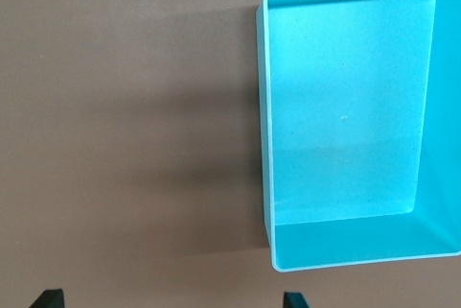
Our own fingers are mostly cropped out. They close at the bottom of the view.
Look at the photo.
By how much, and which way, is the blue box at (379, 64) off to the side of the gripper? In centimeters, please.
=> 24.3 cm to the right.
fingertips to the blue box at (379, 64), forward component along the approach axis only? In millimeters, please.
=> 330 mm.
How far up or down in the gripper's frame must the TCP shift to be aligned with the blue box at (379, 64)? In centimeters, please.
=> 15.4 cm up.
